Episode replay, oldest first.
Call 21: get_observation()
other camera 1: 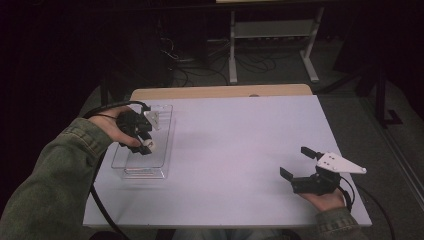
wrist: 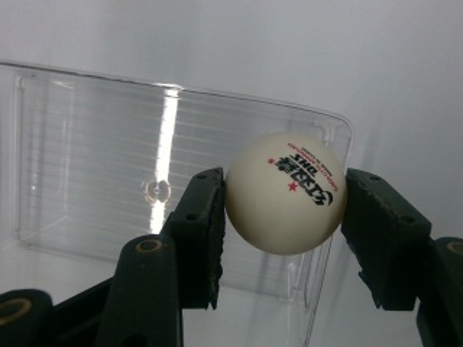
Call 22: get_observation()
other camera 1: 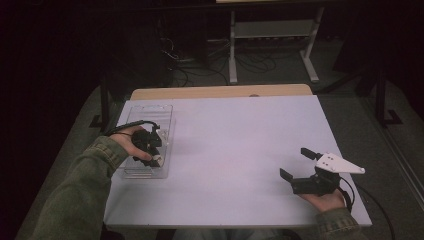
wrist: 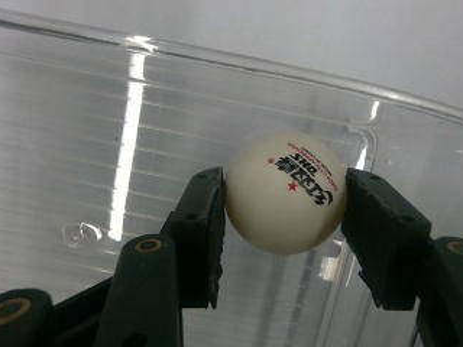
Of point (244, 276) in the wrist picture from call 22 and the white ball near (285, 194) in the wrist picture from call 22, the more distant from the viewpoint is point (244, 276) in the wrist picture from call 22.
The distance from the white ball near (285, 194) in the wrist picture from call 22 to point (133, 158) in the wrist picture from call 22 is 10.1 cm.
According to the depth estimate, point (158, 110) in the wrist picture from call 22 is 15.3 cm from the camera.
